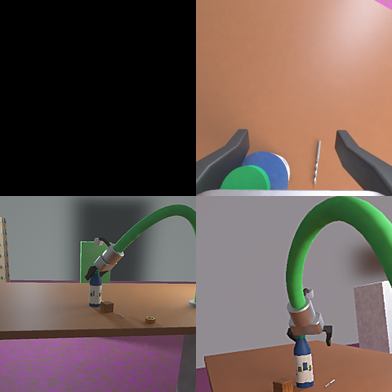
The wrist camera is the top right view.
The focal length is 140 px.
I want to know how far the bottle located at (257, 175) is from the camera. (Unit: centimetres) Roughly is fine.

It's about 9 cm away.

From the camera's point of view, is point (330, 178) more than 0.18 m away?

yep

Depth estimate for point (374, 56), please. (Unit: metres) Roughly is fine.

It's 0.34 m away.

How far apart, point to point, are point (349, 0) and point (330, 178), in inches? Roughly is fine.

About 19 in apart.

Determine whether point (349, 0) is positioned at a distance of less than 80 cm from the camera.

yep

